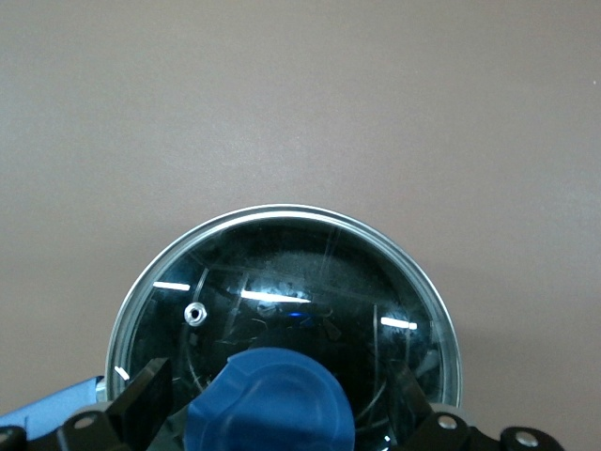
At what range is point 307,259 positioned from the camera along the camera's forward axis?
18.0 cm

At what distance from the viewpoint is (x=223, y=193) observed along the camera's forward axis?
265mm

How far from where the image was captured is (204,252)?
179 millimetres

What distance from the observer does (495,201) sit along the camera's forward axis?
0.261m

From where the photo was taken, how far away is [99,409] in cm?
11.2

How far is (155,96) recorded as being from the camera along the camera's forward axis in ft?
0.878

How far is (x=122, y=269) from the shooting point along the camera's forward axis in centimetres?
26.5

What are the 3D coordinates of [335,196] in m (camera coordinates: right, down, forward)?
(0.023, -0.024, 0.263)

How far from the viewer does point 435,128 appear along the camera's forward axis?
263mm

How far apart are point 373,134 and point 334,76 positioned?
51mm

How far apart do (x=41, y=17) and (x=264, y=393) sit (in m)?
0.315

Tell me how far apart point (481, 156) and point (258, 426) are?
0.759ft

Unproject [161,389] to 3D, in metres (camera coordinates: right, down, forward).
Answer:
(-0.055, 0.061, 0.139)

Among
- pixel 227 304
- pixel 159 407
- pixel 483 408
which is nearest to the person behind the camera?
pixel 159 407

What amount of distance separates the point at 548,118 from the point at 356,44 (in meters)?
0.150

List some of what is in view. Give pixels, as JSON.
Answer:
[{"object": "glass lid", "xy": [291, 282]}]

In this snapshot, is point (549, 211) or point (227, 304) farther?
point (549, 211)

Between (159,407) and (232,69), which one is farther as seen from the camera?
(232,69)
